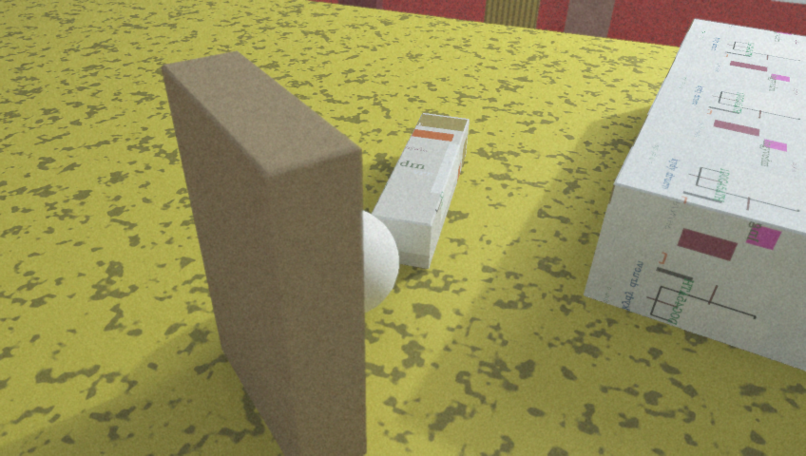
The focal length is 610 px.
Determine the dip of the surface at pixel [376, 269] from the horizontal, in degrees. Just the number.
65
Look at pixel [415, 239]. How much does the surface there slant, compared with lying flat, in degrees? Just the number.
90
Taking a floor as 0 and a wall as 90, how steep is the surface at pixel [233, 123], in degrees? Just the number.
0
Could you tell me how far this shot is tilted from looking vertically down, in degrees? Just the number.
54
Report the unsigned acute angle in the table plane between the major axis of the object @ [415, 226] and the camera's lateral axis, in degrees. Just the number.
76
